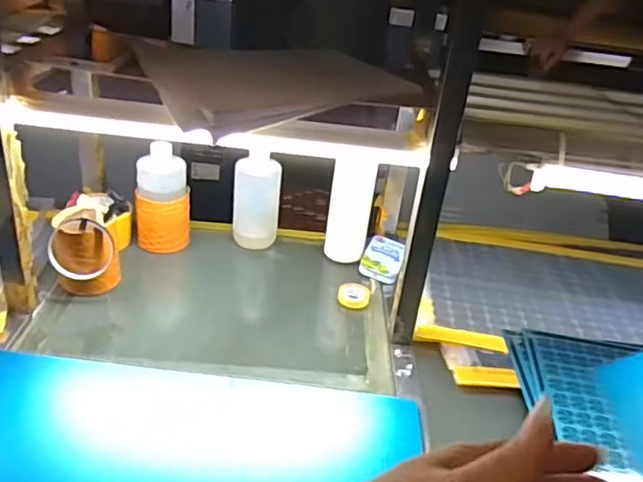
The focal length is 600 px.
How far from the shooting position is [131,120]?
32.62 inches

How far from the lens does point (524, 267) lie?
103.5 centimetres

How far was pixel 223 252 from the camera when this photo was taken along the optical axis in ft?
3.207

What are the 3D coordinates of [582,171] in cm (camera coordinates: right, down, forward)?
(29.7, -7.9, 68.0)

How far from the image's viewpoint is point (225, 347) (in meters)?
0.763

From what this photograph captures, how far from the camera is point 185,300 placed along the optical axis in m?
0.967

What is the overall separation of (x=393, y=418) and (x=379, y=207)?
1.332ft

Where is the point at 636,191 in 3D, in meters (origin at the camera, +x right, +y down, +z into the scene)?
(0.362, -0.057, 0.686)

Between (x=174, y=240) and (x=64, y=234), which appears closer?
(x=64, y=234)

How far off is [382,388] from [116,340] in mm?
345

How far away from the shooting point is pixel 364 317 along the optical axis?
0.849 meters

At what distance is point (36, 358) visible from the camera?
2.214 ft

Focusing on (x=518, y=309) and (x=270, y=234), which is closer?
(x=518, y=309)

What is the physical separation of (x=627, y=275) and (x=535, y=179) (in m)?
0.466

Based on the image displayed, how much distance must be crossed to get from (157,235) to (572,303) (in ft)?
2.115

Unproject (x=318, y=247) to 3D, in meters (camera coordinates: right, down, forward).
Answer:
(-0.005, 0.011, 0.984)

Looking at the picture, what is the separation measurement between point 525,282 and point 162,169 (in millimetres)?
604

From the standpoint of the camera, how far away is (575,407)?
2.379ft

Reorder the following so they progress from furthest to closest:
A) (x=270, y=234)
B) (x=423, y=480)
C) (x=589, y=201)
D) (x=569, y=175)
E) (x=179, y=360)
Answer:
(x=589, y=201)
(x=270, y=234)
(x=179, y=360)
(x=569, y=175)
(x=423, y=480)

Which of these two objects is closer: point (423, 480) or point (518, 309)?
point (423, 480)

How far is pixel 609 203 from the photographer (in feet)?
5.735

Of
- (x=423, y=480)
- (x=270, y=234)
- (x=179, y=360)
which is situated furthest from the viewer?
(x=270, y=234)

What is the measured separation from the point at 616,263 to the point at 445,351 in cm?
47.7
